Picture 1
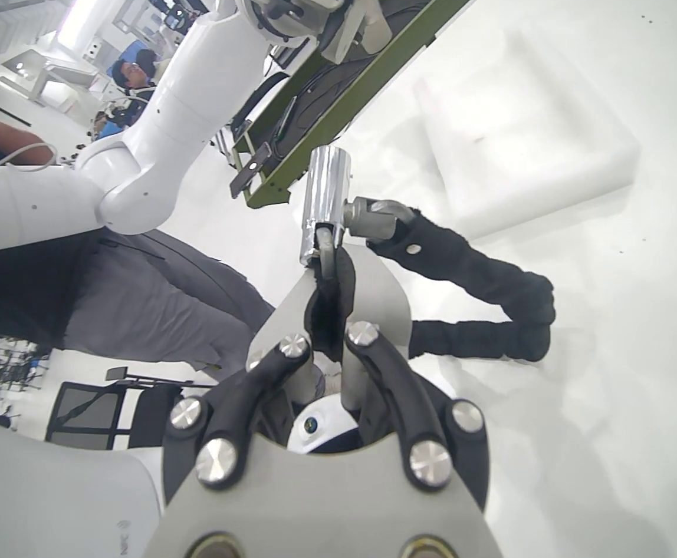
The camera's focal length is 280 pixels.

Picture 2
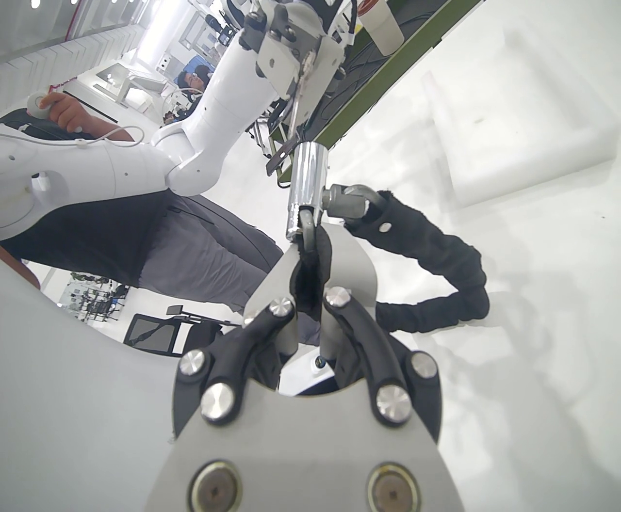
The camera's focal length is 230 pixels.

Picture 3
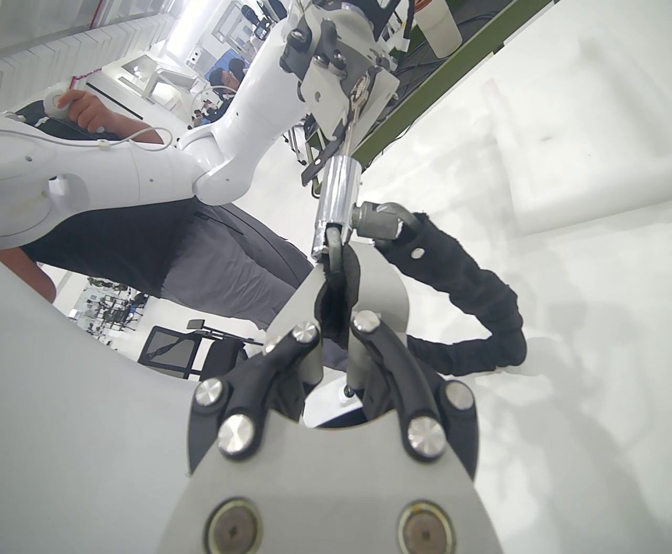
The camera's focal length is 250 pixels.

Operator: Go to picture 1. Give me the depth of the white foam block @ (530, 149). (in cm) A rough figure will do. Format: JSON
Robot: {"estimate_cm": 30}
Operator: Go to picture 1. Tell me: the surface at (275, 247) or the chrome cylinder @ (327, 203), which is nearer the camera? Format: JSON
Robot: {"estimate": "chrome cylinder @ (327, 203)"}
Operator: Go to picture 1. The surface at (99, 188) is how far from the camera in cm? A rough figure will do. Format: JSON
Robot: {"estimate_cm": 34}
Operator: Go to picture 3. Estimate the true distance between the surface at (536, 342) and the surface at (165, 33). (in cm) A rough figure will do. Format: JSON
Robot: {"estimate_cm": 782}
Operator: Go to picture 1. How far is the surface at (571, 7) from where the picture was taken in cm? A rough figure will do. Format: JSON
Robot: {"estimate_cm": 34}
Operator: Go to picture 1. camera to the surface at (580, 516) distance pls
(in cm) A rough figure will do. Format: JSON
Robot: {"estimate_cm": 20}
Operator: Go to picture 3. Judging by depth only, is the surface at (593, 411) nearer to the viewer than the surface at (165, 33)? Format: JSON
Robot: {"estimate": true}
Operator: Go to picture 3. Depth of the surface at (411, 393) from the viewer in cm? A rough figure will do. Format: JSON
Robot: {"estimate_cm": 7}
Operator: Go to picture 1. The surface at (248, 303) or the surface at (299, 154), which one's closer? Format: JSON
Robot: {"estimate": "surface at (299, 154)"}
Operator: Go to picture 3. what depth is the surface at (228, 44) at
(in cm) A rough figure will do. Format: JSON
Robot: {"estimate_cm": 433}
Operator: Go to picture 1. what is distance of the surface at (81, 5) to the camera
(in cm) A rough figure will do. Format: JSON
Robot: {"estimate_cm": 375}
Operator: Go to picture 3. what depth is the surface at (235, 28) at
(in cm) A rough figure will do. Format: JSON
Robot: {"estimate_cm": 413}
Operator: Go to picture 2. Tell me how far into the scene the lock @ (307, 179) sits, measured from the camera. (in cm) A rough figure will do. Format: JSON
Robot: {"estimate_cm": 12}
